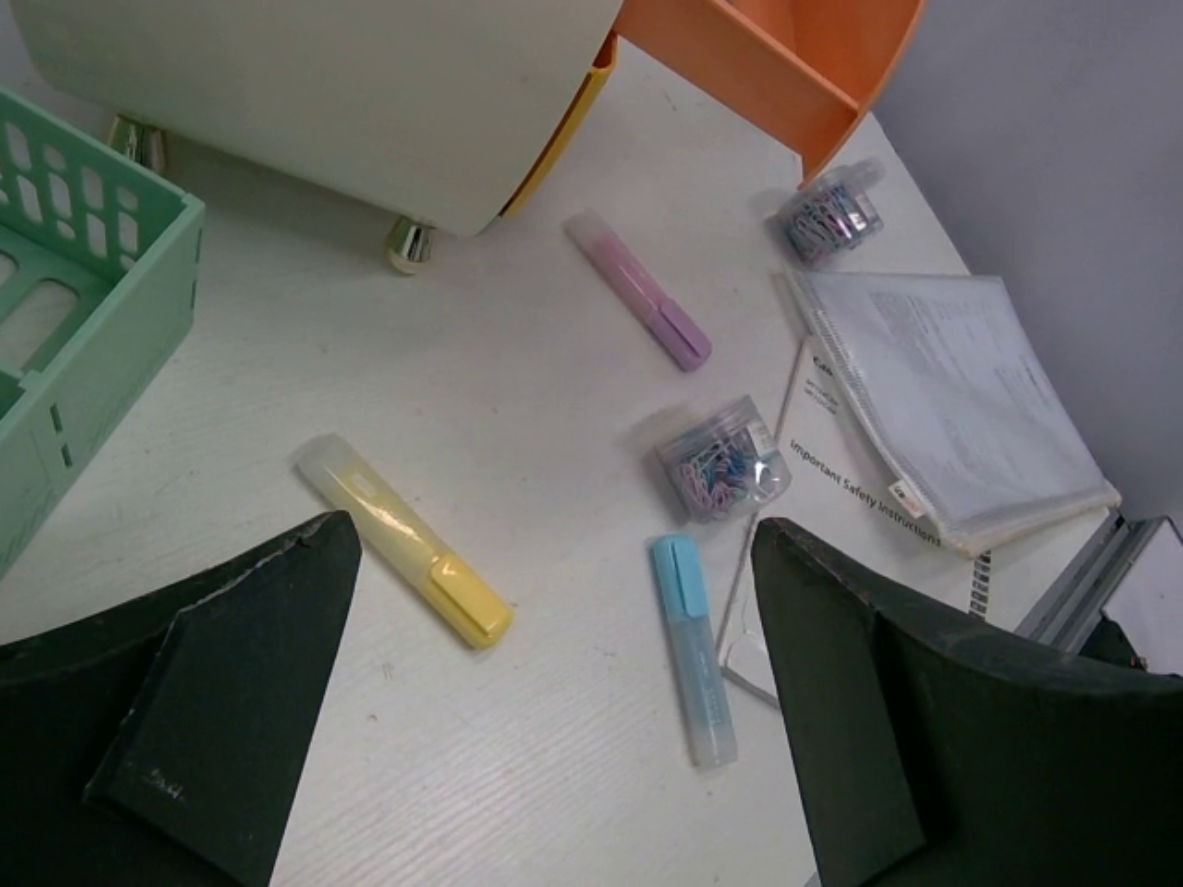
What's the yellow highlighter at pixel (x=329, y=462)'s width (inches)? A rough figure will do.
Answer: about 1 inch
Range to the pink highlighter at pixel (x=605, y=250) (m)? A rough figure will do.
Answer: about 0.44 meters
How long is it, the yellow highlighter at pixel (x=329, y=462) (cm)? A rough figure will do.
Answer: about 12 centimeters
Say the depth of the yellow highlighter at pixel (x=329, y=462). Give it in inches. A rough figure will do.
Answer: about 12 inches
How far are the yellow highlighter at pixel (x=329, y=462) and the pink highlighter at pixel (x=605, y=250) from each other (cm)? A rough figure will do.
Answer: about 22 centimeters
